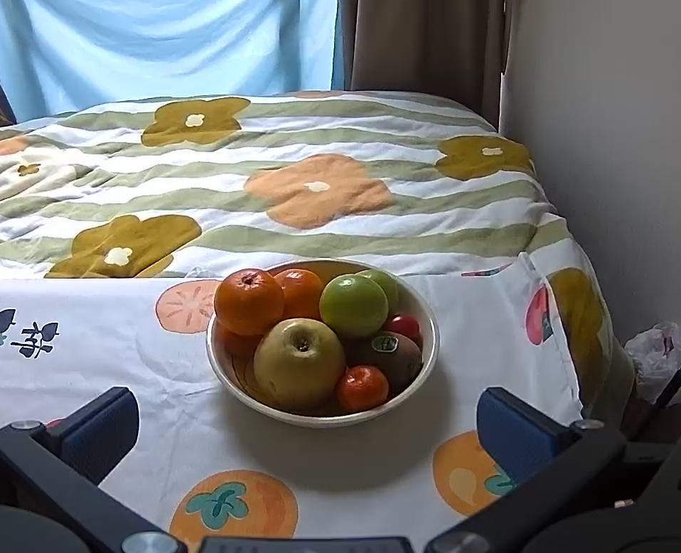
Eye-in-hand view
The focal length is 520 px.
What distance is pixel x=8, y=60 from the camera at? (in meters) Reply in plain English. It's 1.49m away.
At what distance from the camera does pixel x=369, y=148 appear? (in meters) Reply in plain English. I'd say 1.21m.
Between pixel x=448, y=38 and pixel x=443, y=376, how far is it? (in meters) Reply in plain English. roughly 1.36m
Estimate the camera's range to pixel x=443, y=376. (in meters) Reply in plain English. It's 0.46m away.
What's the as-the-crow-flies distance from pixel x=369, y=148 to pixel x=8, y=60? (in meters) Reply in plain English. Just about 1.35m.
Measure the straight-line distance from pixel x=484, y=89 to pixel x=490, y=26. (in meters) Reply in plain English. About 0.21m apart.
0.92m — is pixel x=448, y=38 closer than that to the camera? No
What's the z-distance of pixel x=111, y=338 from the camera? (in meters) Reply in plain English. The camera is 0.49m from pixel x=111, y=338.
